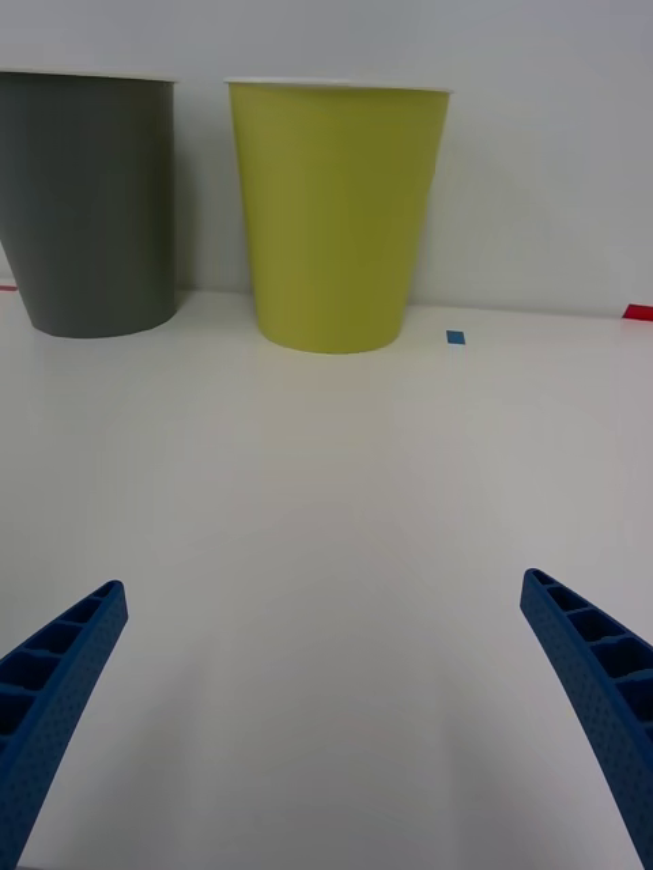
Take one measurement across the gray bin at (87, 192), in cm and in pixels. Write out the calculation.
Physical span ≈ 23.0 cm
Edge pixels: (86, 76), (88, 335)
Apparent span = √((88 − 86)² + (335 − 76)²) = 259 px
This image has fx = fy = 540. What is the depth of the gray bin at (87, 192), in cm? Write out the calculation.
Depth = focal length × physical span / apparent span = 540 × 23.0 / 259 = 48.0 cm
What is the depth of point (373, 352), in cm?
54.8
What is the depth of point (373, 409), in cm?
44.7
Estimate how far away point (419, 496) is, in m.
0.352
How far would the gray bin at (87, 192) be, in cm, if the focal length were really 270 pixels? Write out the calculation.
Depth = focal length × physical span / apparent span = 270 × 23.0 / 259 = 24.0 cm
